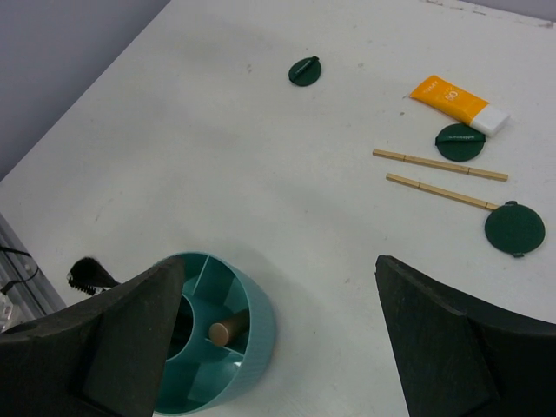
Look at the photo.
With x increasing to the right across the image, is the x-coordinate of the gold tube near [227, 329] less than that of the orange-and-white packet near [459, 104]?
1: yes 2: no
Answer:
1
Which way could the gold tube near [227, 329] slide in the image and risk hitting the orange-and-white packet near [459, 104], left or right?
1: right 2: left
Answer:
1
